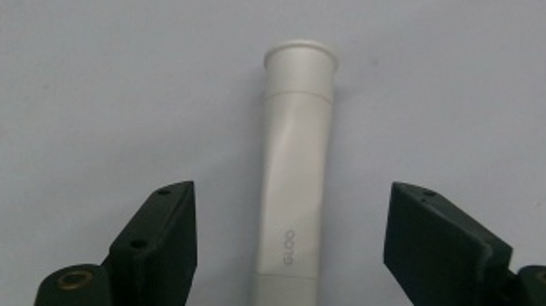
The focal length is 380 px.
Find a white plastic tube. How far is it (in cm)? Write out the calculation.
Pixel: (300, 62)
Opposite edges: (264, 177), (322, 180)
Size in pixels = sqrt((322 - 264)**2 + (180 - 177)**2) = 58 px
Real size ~ 1.8 cm
Depth = focal length * real size / size in pixels = 380 * 1.8 / 58 = 11.8 cm
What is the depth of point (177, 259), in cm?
8.7
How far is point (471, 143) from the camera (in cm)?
14.0
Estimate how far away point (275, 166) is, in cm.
12.0
